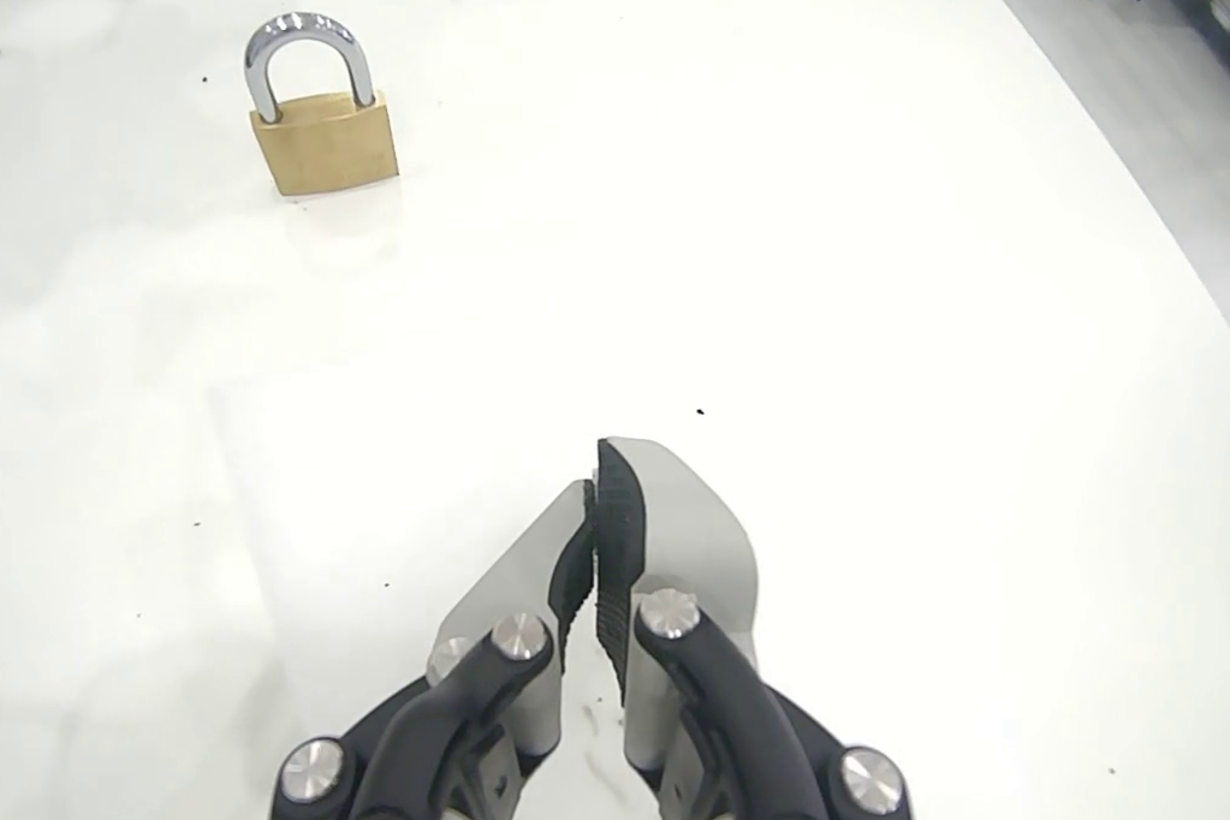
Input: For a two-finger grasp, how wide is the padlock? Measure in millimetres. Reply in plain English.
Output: Probably around 42 millimeters.
